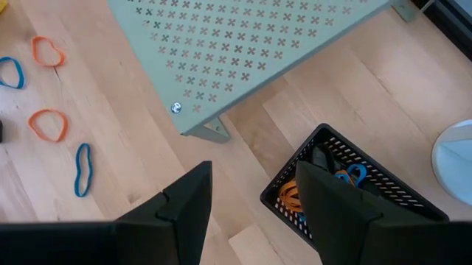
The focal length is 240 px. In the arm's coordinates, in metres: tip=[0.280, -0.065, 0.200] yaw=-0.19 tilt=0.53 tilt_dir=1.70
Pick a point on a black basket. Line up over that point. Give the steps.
Black basket: pixel (381, 181)
Where the gripper would land: (271, 166)
Offset right in the picture ≈ 0.123 m
Offset up in the picture ≈ -0.016 m
Picture right, in the arm's axes = (cos(yaw), sin(yaw)) = (cos(-0.19), sin(-0.19)) = (0.982, -0.189)
Picture up, in the arm's axes = (-sin(yaw), cos(yaw)) = (0.189, 0.982)
Move = offset right × picture right + offset up × picture up = 0.123 × (0.982, -0.189) + (-0.016) × (0.189, 0.982) = (0.118, -0.039) m
Target = tip + move = (0.280, -0.065) + (0.118, -0.039) = (0.398, -0.104) m
Distance to move = √(0.118² + (-0.039)²) = 0.124 m
Already lined up (within 0.02 m)? 0.124 ≥ 0.02, so no
